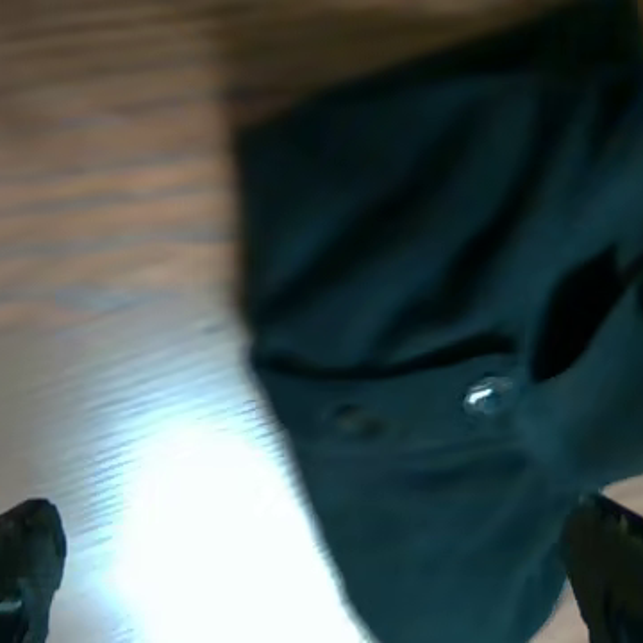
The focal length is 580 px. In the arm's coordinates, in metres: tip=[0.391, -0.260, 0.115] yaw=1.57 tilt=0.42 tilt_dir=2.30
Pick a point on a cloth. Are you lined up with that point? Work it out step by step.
Cloth: at (468, 186)
Spot straight below the gripper: (205, 355)
Error right in the image: about 0.090 m
Error up in the image: about 0.062 m
Image right, in the arm's axes = (cos(yaw), sin(yaw)) = (cos(1.57), sin(1.57)) = (0.001, 1.000)
Image up, in the arm's axes = (-sin(yaw), cos(yaw)) = (-1.000, 0.001)
Move = error right * image right + error up * image up = 0.090 * (0.001, 1.000) + 0.062 * (-1.000, 0.001) = (-0.062, 0.090) m
Goal = tip + move = (0.391, -0.260) + (-0.062, 0.090) = (0.329, -0.170) m
Length of the move = sqrt((-0.062)^2 + 0.090^2) = 0.109 m
Lined up (within 0.02 m)? 0.109 >= 0.02, so no
